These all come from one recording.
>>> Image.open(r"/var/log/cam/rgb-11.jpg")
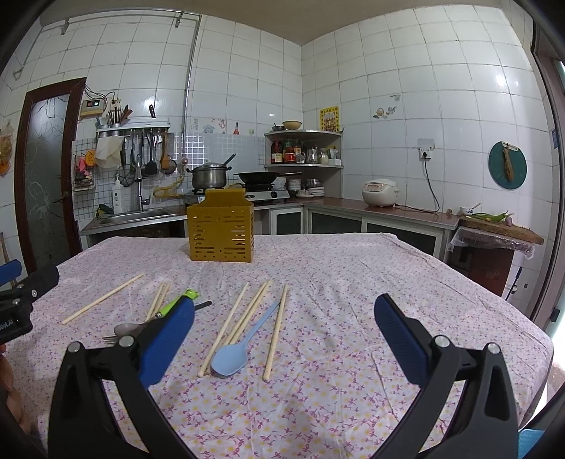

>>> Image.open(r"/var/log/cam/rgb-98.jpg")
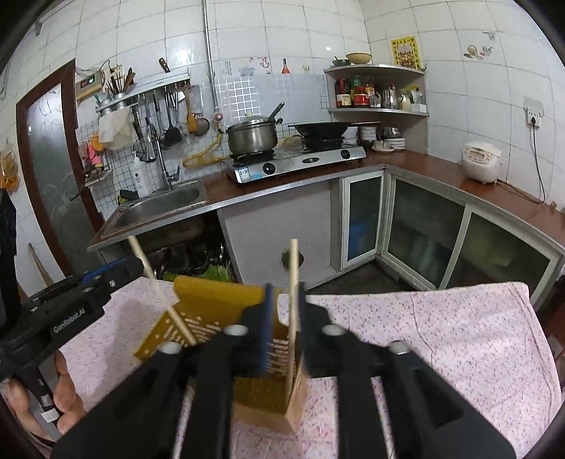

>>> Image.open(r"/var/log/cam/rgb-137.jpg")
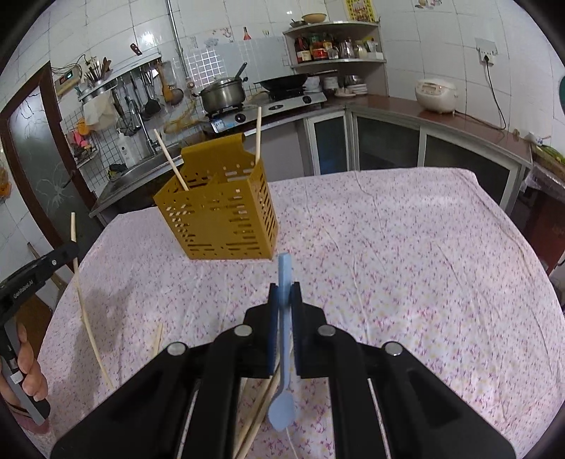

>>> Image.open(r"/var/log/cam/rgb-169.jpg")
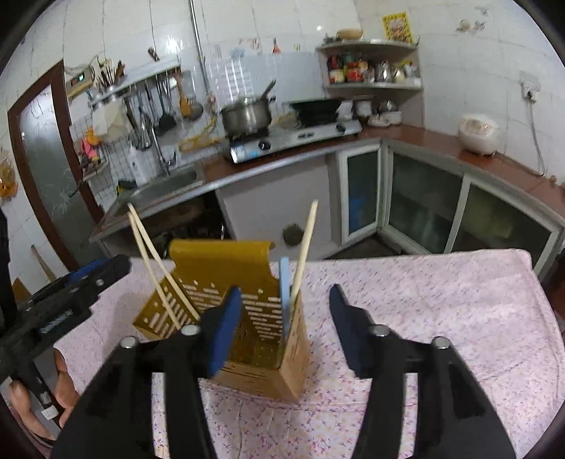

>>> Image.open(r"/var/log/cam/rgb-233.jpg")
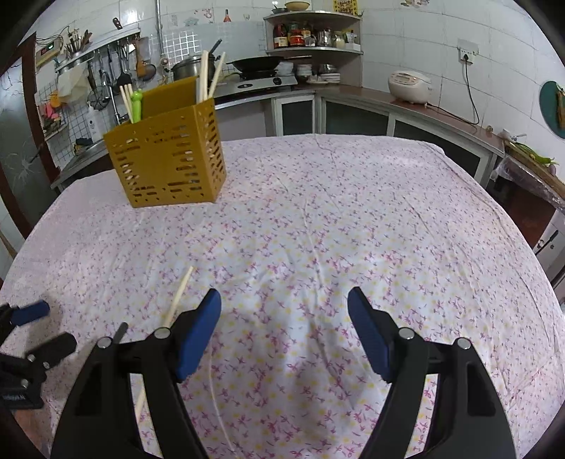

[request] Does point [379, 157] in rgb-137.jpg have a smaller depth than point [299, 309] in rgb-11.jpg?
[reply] no
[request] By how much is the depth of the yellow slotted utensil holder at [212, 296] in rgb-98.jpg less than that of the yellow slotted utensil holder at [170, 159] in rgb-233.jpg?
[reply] 0.060 m
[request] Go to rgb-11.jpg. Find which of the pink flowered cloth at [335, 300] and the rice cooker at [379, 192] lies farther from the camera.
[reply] the rice cooker
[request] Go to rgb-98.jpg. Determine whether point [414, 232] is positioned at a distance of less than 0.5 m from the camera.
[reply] no
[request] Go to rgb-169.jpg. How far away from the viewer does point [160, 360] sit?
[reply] 0.064 m
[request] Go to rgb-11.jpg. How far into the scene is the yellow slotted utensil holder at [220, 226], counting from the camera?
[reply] 0.482 m
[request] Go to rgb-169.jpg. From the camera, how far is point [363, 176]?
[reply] 1.134 m
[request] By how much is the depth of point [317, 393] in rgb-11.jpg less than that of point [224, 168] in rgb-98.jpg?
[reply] 1.163 m
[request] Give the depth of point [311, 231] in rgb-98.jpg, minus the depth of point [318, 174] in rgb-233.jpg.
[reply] 0.846 m
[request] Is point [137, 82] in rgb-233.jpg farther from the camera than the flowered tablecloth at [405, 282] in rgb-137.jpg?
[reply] yes
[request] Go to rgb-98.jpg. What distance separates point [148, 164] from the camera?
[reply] 1.106 m
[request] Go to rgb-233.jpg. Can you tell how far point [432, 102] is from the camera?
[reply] 1.012 m
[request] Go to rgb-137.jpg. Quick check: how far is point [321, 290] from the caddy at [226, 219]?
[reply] 0.154 m
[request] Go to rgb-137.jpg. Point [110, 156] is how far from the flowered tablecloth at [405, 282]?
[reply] 1.661 m
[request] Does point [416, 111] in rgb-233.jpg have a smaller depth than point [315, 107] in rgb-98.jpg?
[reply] yes
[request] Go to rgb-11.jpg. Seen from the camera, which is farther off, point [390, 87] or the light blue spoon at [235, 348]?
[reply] point [390, 87]
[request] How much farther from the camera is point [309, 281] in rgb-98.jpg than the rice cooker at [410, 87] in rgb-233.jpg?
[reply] 0.469 m
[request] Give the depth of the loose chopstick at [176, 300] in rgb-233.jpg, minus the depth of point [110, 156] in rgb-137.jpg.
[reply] -0.889 m
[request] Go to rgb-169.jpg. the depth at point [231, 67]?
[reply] 1.045 m
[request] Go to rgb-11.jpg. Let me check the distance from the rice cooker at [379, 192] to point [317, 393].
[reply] 1.450 m
